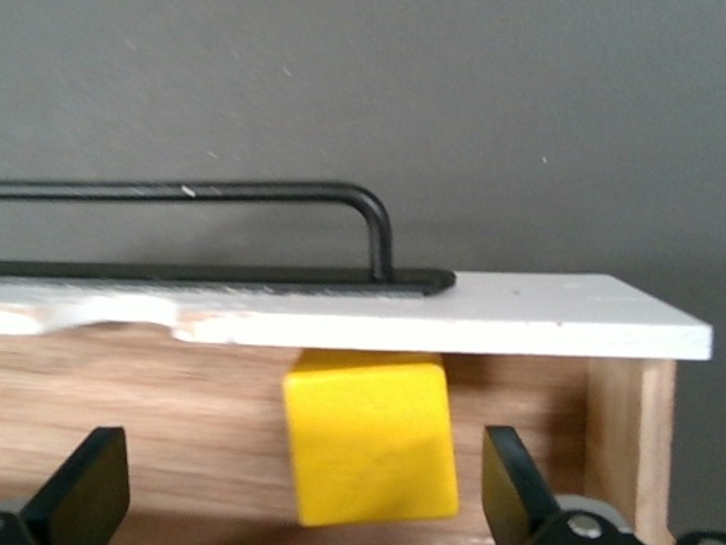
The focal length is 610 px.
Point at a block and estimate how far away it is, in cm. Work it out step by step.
Position in the image: (368, 412)
Edges: (289, 441), (450, 427)
Size in the image = sqrt((450 - 289)^2 + (441 - 427)^2) = 162 px
Real size ≈ 4.4 cm
Distance = focal length * real size / size in the image = 610 * 4.4 / 162 = 16.6 cm
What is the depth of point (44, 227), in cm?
36.3
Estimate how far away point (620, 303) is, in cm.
18.0
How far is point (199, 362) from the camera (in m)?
0.233
